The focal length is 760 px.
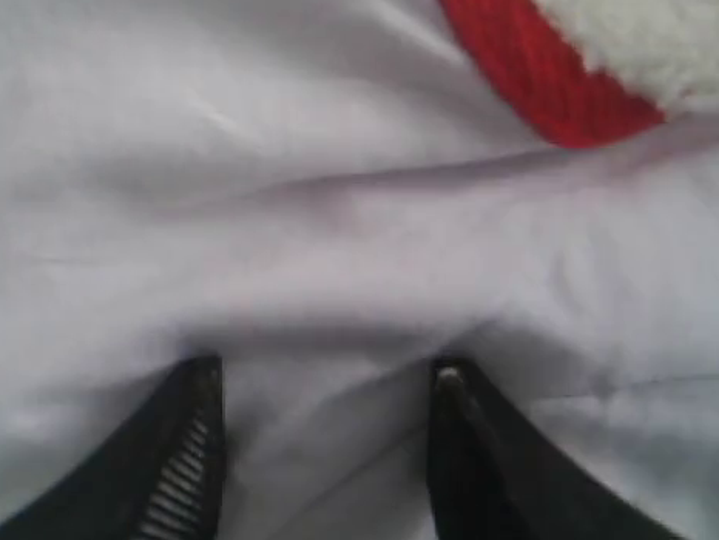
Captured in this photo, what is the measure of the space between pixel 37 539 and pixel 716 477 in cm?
10.4

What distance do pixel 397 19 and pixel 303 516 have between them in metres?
0.080

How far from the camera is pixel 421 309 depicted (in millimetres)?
118

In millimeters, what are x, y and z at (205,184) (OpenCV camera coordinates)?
(-24, -13, 117)

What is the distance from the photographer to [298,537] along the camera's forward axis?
126mm

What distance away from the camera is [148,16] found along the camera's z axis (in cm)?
11.6

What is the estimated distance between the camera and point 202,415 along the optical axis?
0.329ft

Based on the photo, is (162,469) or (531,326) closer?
(162,469)

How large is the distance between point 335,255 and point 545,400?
1.63 inches

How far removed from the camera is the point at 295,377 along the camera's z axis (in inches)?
4.76

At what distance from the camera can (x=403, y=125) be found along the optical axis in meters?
0.120

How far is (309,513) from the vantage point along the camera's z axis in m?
0.126

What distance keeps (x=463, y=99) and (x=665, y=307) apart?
0.149ft

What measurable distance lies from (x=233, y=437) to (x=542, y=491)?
0.055 m

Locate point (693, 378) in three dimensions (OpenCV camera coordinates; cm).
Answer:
(5.3, 1.7, 12.5)

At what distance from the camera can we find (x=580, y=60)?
0.118 metres

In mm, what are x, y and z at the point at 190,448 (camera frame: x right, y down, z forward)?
(-21, 22, 95)

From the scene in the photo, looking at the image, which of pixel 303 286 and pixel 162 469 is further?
pixel 303 286

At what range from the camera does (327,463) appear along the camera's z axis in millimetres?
124
